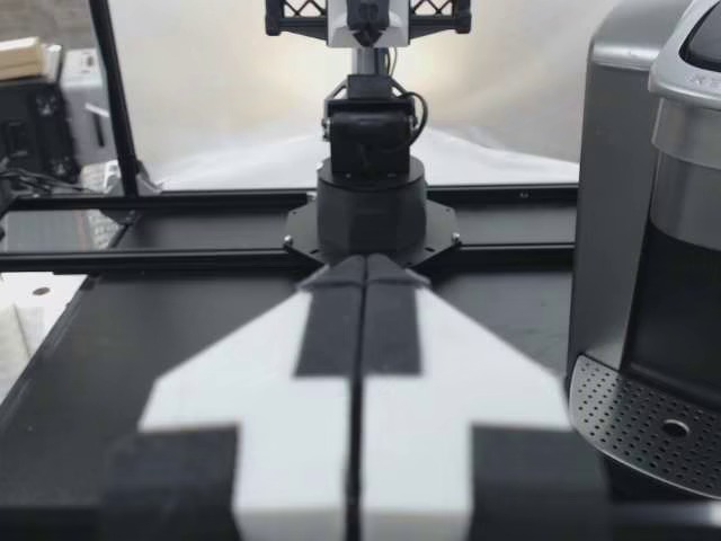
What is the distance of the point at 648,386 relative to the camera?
1.855 ft

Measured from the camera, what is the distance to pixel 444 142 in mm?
1139

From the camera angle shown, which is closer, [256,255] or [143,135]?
[256,255]

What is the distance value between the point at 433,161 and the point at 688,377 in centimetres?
61.4

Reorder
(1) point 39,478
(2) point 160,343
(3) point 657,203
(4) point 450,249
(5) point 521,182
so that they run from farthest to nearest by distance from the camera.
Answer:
1. (5) point 521,182
2. (4) point 450,249
3. (2) point 160,343
4. (1) point 39,478
5. (3) point 657,203

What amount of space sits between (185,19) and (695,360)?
0.79m

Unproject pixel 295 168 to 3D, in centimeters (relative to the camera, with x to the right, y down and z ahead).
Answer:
(-9.1, -16.8, 106.9)

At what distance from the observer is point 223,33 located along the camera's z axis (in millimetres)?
1016

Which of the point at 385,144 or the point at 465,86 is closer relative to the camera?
the point at 385,144

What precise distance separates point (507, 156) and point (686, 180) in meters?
0.69

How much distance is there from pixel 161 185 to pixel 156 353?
44.6 cm

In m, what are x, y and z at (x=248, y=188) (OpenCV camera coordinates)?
(-0.154, -0.131, 1.018)

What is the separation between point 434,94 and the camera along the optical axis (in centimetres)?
111.4

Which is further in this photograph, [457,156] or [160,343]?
[457,156]

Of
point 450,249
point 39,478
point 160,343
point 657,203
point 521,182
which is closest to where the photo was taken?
point 657,203

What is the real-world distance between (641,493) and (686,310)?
137mm

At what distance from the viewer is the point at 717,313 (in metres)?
0.51

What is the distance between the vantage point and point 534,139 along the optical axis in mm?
1095

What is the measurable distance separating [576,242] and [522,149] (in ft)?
1.91

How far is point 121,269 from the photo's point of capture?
837mm

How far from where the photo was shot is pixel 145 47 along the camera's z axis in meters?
1.00

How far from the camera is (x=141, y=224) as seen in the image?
3.114ft

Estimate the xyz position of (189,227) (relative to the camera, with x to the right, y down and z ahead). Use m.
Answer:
(-0.218, -0.070, 0.938)
